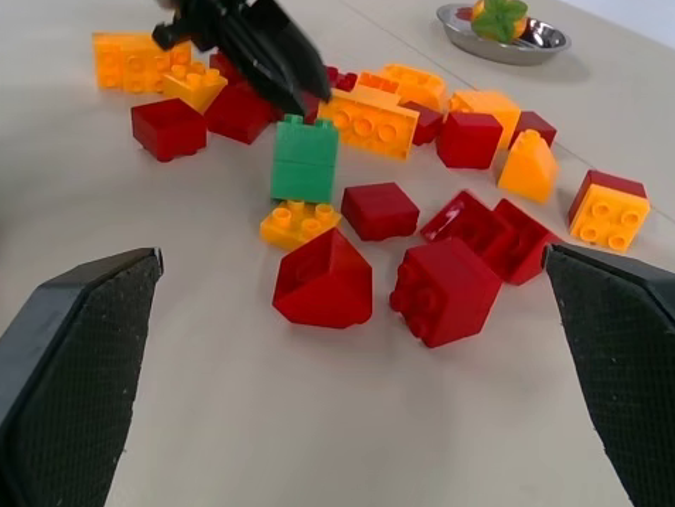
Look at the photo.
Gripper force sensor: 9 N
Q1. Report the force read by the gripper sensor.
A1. The gripper force sensor reads 9 N.

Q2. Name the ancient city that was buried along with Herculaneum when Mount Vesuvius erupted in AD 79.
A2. Pompeii

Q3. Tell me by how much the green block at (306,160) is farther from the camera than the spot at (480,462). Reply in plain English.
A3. I'd say 7.9 cm.

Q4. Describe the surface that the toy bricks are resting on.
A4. The bricks are resting on a plain, pale, flat surface.

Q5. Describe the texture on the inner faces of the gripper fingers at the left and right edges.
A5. A fine, grid-like texture

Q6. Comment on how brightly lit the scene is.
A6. The scene is well lit, with bright, fairly even light.

